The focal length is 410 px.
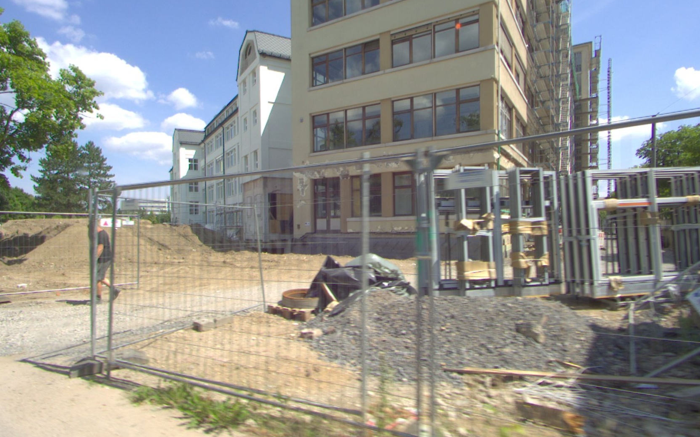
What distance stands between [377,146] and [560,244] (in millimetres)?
17823

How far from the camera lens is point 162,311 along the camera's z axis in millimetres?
8081

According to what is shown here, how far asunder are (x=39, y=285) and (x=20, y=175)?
14461mm

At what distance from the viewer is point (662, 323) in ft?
20.0

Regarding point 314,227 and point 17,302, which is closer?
point 17,302

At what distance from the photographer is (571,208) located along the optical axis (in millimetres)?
8245

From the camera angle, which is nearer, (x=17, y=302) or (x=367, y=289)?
(x=367, y=289)

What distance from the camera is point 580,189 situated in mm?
7966

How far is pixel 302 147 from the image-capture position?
28.0 meters

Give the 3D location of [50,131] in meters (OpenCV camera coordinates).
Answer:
(-13.16, -3.68, 17.81)

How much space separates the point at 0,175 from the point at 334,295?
22738 mm

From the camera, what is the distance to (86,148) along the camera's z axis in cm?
7188

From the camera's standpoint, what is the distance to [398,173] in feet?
81.0

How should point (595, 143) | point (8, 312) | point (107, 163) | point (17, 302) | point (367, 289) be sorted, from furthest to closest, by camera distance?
1. point (107, 163)
2. point (595, 143)
3. point (17, 302)
4. point (8, 312)
5. point (367, 289)

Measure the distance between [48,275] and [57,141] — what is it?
8.44 metres

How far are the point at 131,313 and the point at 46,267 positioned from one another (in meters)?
11.5

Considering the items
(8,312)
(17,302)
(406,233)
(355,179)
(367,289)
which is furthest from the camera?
(355,179)

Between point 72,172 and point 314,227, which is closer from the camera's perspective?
point 314,227

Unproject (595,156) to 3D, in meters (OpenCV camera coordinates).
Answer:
(40.21, -9.70, 69.44)

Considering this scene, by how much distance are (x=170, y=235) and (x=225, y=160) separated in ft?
129

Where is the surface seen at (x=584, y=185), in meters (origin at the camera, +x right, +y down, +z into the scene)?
(4.39, -0.58, 7.90)

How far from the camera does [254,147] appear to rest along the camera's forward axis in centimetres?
4108

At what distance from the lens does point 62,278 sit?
12341mm
